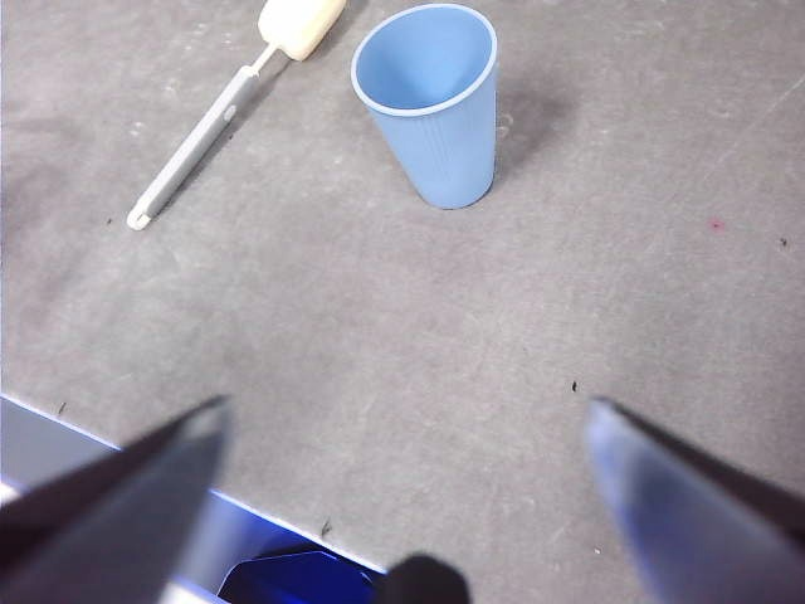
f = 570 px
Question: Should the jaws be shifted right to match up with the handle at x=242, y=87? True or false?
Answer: false

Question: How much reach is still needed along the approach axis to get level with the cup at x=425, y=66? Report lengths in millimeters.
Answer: 275 mm

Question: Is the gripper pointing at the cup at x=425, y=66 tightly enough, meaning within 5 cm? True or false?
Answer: false

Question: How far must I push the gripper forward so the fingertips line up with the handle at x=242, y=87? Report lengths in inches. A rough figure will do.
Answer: 16 in

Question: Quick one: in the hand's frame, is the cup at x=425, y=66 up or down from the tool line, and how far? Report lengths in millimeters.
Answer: 80 mm up

